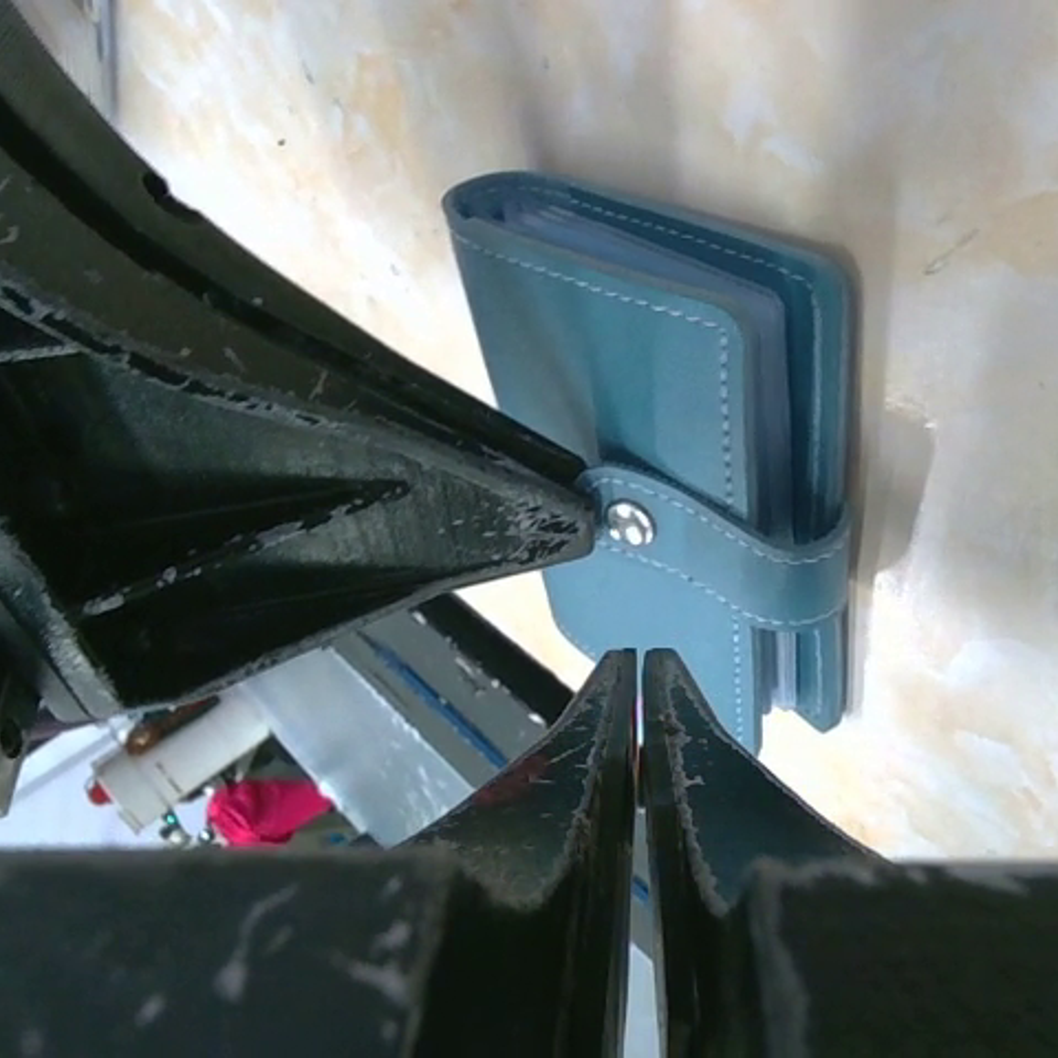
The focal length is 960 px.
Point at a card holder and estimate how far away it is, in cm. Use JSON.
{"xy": [662, 320], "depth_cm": 13.9}
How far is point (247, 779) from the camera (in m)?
2.836
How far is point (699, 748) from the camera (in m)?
0.101
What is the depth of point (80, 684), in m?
0.137
